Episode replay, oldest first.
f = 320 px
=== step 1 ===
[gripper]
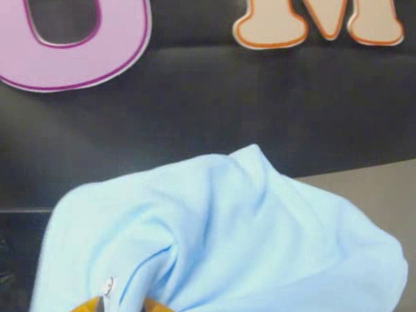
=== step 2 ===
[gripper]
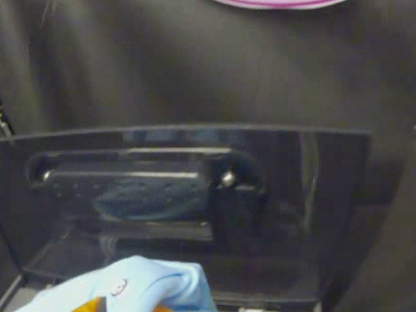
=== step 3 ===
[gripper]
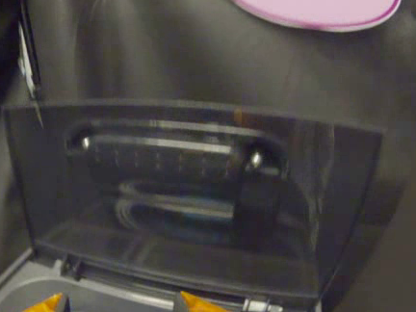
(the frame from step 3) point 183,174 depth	23.7 centimetres
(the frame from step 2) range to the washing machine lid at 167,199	21.5 centimetres
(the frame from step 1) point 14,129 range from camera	41.6 centimetres
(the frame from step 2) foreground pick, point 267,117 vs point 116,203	point 116,203
